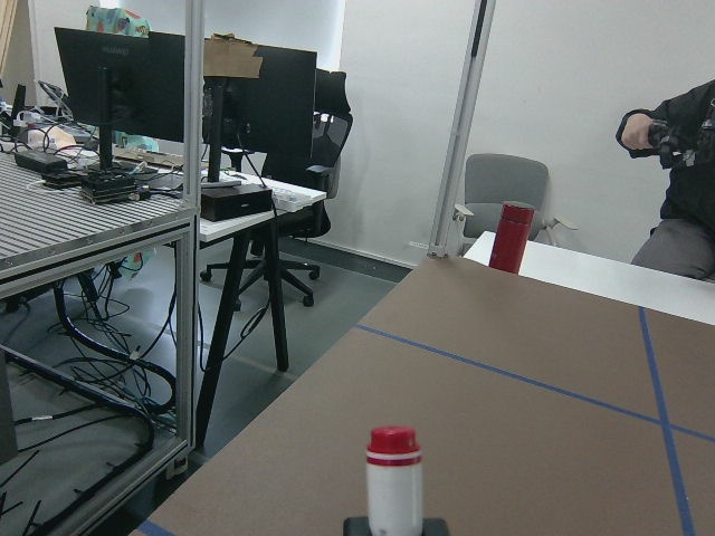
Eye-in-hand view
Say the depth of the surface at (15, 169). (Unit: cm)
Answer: about 140 centimeters
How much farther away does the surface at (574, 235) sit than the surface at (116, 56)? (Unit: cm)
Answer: about 99 centimeters
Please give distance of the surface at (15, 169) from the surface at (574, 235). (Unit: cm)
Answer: about 242 centimeters
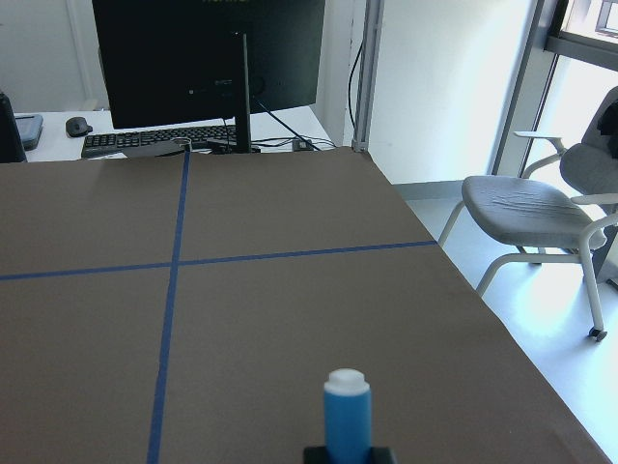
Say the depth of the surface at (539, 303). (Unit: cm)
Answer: about 203 centimeters
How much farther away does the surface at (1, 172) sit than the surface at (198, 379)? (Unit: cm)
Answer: about 40 centimeters
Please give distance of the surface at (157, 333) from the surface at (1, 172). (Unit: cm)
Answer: about 59 centimeters
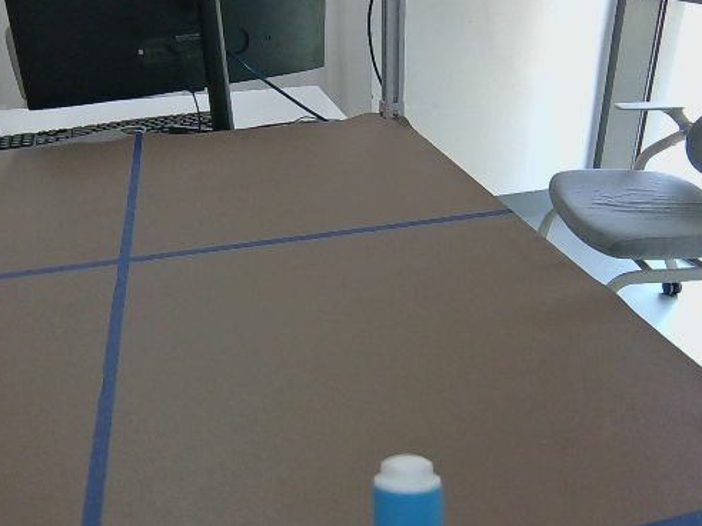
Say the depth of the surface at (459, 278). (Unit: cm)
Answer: about 59 centimeters
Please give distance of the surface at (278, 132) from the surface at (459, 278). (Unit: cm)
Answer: about 49 centimeters
